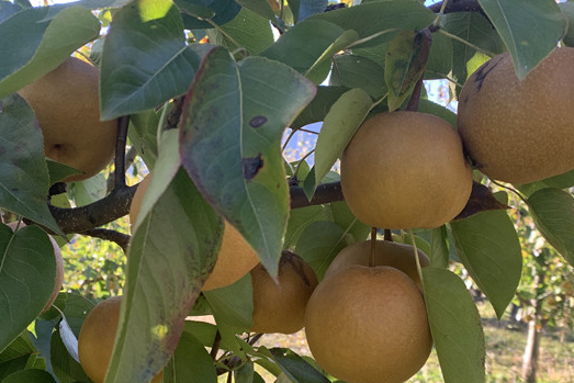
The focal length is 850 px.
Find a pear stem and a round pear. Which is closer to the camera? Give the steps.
Pear stem: pixel (121, 154), depth ~ 56.8 cm
Round pear: pixel (538, 115), depth ~ 49.8 cm
Depths: 49.8 < 56.8
Closer to the camera: round pear
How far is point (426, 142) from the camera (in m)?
0.509
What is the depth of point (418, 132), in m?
0.512
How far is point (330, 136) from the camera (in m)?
0.504
